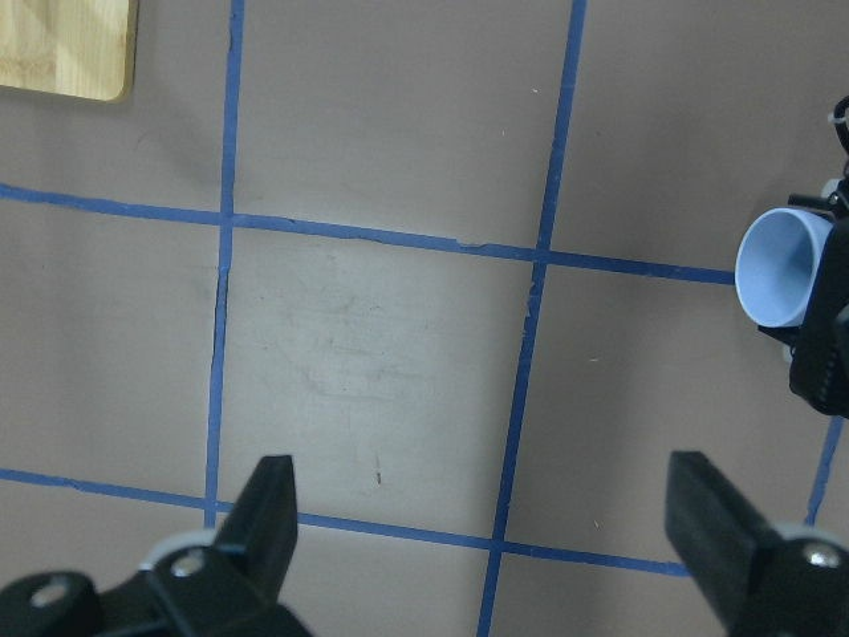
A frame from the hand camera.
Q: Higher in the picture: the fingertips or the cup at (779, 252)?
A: the cup at (779, 252)
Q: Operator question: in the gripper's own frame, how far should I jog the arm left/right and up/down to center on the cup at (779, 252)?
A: right 21.7 cm / up 2.6 cm
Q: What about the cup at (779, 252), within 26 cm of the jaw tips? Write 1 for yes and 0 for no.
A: 0
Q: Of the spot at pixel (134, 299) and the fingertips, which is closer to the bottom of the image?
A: the fingertips
